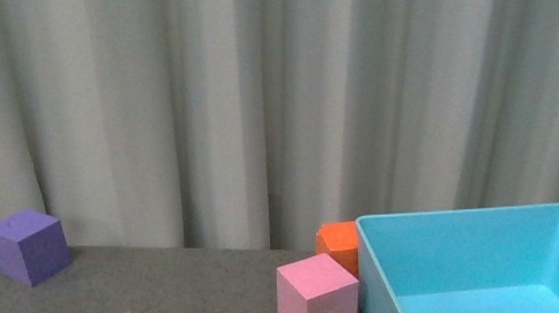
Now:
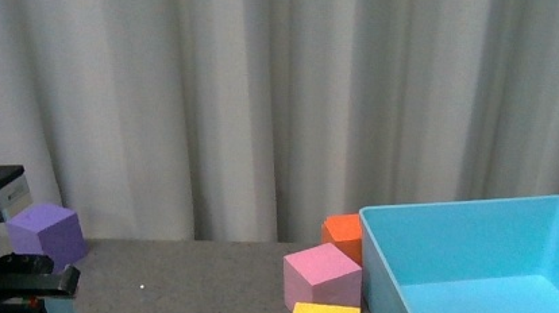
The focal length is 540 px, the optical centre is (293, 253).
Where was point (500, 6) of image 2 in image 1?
[502, 6]
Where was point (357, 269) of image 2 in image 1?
[353, 281]
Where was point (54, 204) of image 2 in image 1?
[36, 211]
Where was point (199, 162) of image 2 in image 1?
[188, 167]
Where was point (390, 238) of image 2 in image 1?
[388, 247]
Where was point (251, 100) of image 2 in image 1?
[243, 103]
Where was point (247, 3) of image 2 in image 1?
[238, 1]
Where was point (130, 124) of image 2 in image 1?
[115, 128]
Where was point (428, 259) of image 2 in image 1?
[427, 269]
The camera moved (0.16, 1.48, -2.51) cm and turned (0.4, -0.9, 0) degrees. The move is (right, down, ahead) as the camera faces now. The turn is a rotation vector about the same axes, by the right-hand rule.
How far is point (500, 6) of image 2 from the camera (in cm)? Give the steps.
Same point in image 1: (502, 6)
Lens distortion: small
With the camera's turn undone = (502, 6) rotated by (-0.4, 0.9, 0) degrees = (511, 9)
Disparity in x = 511 − 500 = 11 px
Pixels from centre = 511 − 293 = 218 px
Depth = (focal length × move right − pixels from centre × move ahead) / disparity = (540 × 0.16 − 218 × (-2.51)) / 11 = (86.4 − (-547.18)) / 11 = 633.58 / 11 = 57.6 cm
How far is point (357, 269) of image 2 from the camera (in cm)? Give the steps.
Same point in image 1: (353, 281)
Lens distortion: small
With the camera's turn undone = (353, 281) rotated by (-0.4, 0.9, 0) degrees = (362, 285)
Disparity in y = 285 − 269 = 16 px
Pixels from centre = 285 − 253 = 32 px
Depth = (focal length × move down − pixels from centre × move ahead) / disparity = (540 × 1.48 − 32 × (-2.51)) / 16 = (799.2 − (-80.32)) / 16 = 879.52 / 16 = 55.0 cm
